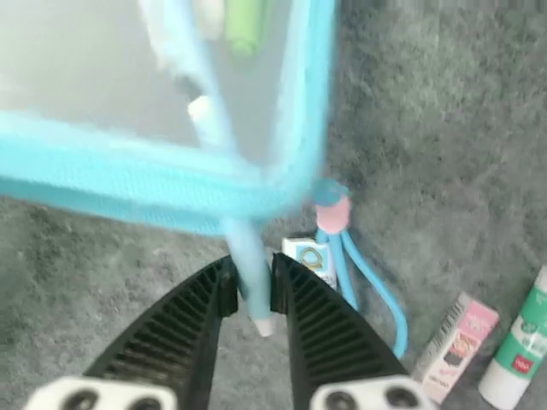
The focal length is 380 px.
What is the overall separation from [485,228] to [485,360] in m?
0.081

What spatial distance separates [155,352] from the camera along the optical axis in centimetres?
8.7

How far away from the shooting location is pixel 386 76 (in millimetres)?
196

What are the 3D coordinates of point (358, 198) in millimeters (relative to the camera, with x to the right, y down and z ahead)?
(42, -4, 208)

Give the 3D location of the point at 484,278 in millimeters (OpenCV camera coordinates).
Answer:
(114, 41, 218)

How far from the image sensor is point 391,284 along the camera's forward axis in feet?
0.716

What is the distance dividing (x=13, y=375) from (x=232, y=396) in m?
0.132

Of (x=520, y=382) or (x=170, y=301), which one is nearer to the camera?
(x=170, y=301)

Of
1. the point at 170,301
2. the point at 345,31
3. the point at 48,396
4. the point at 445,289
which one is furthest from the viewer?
the point at 445,289

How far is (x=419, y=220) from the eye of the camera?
8.31 inches

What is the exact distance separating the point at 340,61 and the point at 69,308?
20.1cm

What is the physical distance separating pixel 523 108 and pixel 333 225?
0.380 ft

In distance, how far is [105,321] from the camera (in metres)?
0.221

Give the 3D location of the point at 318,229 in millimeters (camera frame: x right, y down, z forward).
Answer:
(20, 13, 209)

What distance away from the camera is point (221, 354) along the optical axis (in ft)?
0.743

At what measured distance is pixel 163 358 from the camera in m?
0.085

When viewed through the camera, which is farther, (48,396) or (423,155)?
(423,155)

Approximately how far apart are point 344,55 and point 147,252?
0.147 m

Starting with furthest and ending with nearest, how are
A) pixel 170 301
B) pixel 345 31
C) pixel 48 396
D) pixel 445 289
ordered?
pixel 445 289 > pixel 345 31 > pixel 170 301 > pixel 48 396

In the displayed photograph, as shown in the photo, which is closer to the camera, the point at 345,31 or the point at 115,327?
the point at 345,31

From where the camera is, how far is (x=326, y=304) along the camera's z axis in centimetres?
10.6

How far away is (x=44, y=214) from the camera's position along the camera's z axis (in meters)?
0.207

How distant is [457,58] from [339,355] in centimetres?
17.1
